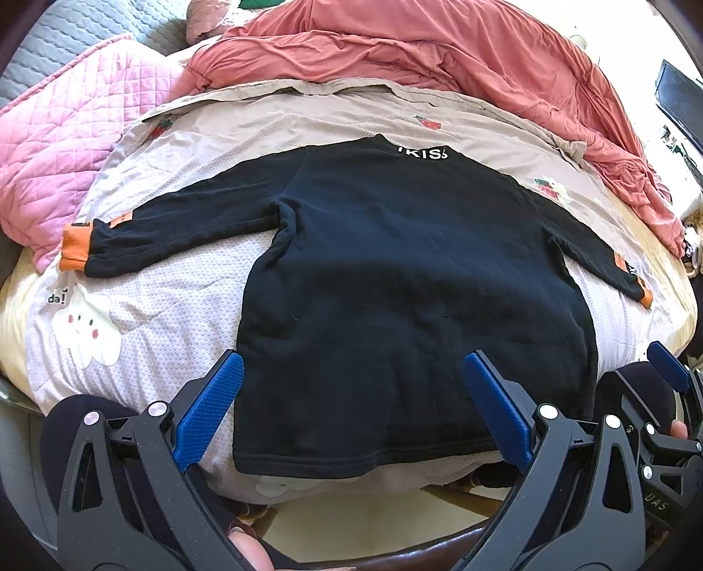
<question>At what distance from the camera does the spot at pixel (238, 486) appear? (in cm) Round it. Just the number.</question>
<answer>17</answer>
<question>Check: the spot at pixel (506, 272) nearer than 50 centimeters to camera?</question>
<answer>yes</answer>
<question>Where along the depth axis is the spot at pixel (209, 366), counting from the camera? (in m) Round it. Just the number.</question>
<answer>0.21</answer>
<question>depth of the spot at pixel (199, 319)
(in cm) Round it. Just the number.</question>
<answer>23</answer>
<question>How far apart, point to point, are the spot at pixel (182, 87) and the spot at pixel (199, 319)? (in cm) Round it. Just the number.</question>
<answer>70</answer>
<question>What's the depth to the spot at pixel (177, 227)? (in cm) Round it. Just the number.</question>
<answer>28</answer>
